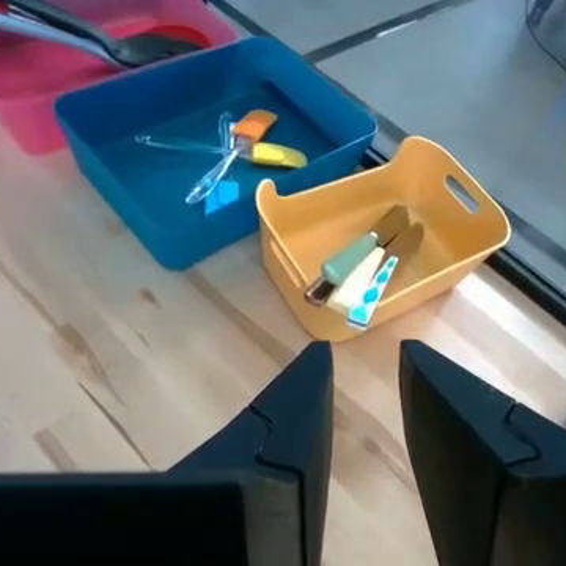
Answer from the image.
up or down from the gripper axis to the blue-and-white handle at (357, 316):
Down.
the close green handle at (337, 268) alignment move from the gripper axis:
Left: 0.003 m / down: 0.064 m.
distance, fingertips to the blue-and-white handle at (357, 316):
0.229 m.
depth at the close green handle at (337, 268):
0.359 m.
